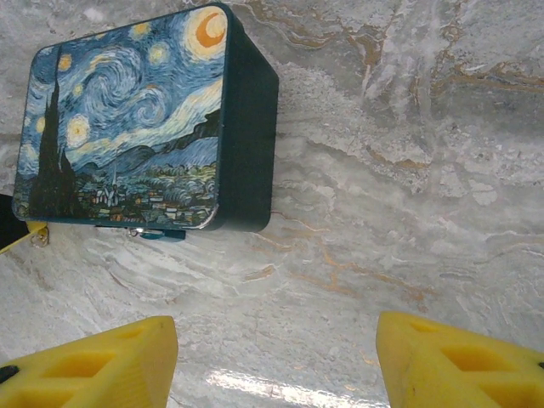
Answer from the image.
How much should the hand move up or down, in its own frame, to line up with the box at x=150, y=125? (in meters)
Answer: Up by 0.029 m.
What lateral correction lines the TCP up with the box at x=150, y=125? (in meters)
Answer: Left by 0.074 m.
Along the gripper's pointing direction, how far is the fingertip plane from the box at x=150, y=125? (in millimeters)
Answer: 126 mm.
